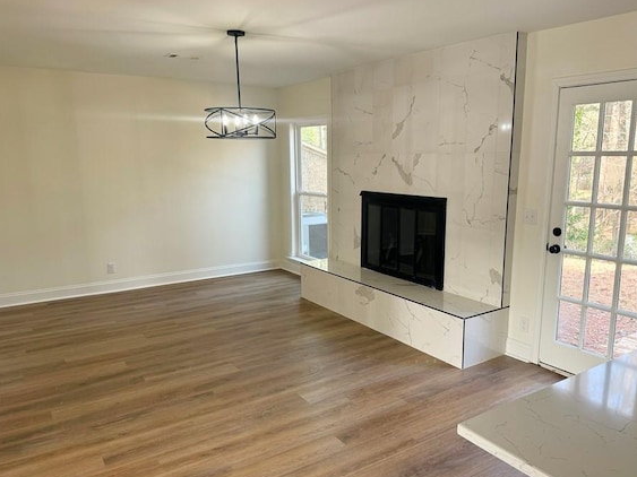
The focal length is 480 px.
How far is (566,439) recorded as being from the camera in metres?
1.18

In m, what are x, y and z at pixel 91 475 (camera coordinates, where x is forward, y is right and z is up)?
(2.44, -1.15, -1.20)

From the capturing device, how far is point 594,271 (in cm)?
321

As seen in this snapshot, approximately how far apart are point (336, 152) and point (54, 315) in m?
3.42

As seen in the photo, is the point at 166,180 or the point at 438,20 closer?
the point at 438,20

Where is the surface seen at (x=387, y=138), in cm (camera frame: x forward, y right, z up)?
(472, 69, 99)

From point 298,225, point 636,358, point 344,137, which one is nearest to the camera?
point 636,358

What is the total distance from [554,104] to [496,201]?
32.0 inches

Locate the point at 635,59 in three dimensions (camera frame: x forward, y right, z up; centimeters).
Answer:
(287, 195, 110)

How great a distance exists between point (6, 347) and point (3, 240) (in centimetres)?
151

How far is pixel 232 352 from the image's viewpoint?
3.98 meters

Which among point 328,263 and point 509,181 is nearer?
point 509,181

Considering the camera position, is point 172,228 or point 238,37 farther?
point 172,228

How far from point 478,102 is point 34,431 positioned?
3.80 metres

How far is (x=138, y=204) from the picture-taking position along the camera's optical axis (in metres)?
5.78

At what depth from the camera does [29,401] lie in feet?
10.5

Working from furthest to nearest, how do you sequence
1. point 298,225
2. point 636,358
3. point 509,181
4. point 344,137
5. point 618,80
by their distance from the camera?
point 298,225
point 344,137
point 509,181
point 618,80
point 636,358

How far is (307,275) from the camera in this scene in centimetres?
537

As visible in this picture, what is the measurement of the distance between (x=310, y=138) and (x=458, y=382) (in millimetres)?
3892

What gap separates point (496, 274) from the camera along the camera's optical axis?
12.4 feet

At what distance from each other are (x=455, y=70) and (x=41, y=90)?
13.8 ft

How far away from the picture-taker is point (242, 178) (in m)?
6.48

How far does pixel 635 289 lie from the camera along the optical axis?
2987 mm
